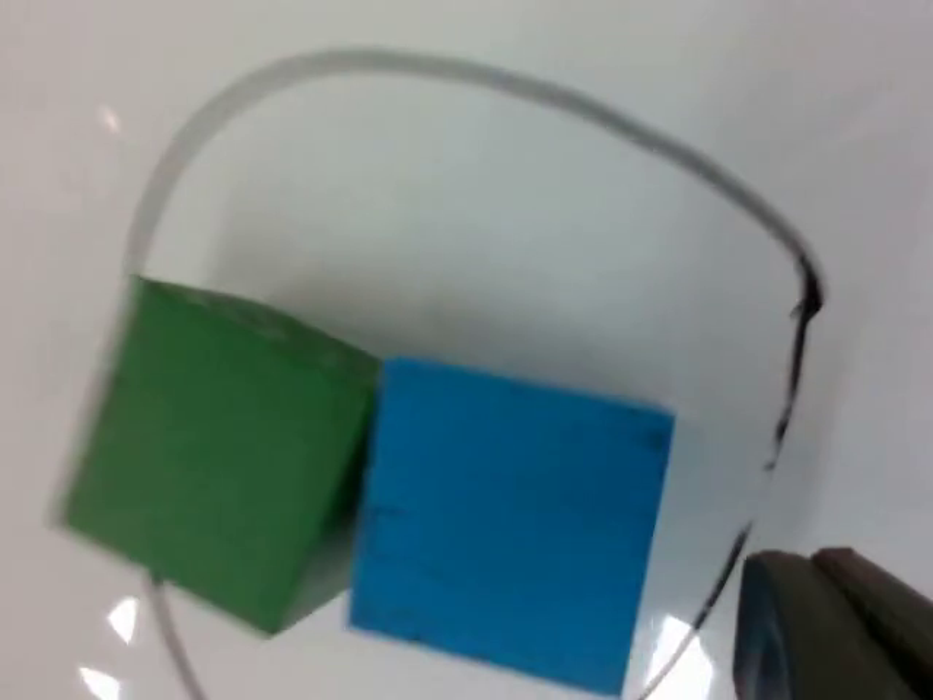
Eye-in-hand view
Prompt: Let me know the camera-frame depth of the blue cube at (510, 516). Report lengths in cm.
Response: 15 cm.

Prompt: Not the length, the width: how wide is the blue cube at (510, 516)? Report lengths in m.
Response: Somewhere near 0.05 m.

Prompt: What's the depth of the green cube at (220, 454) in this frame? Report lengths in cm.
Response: Approximately 16 cm.

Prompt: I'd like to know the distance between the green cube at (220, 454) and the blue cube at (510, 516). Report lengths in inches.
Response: About 2 in, straight-line.

